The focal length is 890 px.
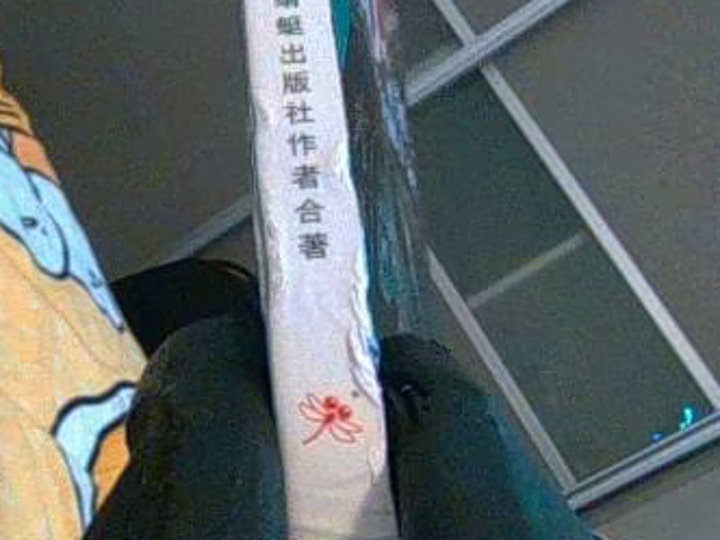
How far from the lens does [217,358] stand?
0.081 m

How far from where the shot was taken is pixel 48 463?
0.484 metres

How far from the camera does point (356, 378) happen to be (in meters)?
0.075

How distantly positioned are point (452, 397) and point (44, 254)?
0.605 m

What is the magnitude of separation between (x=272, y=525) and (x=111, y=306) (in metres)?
0.685

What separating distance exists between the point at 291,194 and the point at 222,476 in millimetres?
26

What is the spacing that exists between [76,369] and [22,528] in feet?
0.504

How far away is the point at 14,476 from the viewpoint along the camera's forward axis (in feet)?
1.479

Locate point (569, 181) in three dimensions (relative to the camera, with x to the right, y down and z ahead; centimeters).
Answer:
(29.2, -12.3, 130.8)

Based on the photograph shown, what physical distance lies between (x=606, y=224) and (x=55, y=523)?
1.005 meters

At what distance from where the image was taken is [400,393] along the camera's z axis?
0.081 m

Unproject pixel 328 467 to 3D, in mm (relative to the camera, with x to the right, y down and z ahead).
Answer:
(-3, 16, 73)

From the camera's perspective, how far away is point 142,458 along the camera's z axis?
0.232 feet

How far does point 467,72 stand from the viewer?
1328 mm

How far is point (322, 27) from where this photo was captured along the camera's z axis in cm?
9.0

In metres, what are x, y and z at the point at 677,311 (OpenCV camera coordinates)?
(0.436, 0.060, 1.294)

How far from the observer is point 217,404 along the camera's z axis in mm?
74
